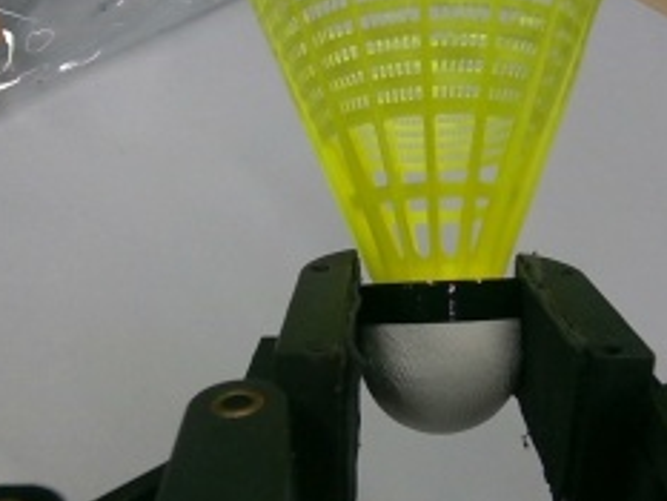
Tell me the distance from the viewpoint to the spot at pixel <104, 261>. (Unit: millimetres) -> 243 millimetres
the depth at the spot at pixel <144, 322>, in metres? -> 0.230 metres
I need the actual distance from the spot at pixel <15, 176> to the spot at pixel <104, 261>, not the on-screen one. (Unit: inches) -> 2.3 inches
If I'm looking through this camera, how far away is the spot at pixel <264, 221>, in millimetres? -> 259 millimetres
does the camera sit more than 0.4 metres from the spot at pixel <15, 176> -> no
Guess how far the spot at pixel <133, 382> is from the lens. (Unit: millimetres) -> 217 millimetres
